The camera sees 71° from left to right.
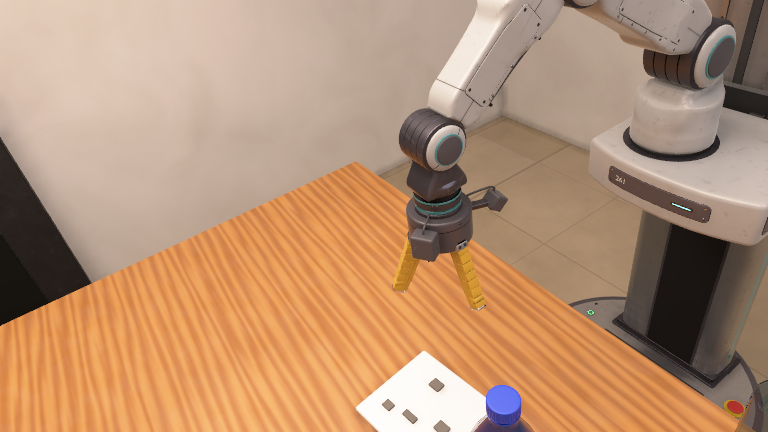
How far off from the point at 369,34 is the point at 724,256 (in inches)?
68.73

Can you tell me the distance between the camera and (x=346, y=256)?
47.21 inches

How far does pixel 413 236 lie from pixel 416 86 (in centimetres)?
213.3

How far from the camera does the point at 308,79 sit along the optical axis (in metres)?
2.347

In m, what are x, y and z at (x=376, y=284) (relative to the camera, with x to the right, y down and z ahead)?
(-0.015, 0.141, 1.114)

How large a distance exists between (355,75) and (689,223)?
6.053 feet

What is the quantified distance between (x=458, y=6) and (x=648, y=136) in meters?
1.945

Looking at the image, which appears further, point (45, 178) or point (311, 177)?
point (311, 177)

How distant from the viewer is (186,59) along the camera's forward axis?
6.640ft

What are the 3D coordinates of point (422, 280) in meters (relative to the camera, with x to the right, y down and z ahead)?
(0.079, 0.132, 1.105)

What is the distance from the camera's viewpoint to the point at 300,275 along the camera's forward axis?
1169mm

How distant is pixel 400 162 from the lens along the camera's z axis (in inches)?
112.83

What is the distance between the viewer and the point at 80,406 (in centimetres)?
96.5

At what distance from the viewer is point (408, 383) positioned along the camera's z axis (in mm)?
898

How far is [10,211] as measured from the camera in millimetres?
1799

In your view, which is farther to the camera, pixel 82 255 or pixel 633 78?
pixel 633 78

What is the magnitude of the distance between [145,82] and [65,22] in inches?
12.11

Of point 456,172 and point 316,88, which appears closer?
point 456,172

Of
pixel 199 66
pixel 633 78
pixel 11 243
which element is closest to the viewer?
pixel 11 243

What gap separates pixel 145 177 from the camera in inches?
83.79

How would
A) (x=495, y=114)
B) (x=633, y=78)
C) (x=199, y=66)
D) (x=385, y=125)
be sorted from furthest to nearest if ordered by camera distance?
1. (x=495, y=114)
2. (x=385, y=125)
3. (x=633, y=78)
4. (x=199, y=66)

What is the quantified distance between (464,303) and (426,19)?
1.882 meters

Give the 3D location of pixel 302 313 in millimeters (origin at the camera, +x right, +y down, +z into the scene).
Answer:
(-163, 195, 1076)
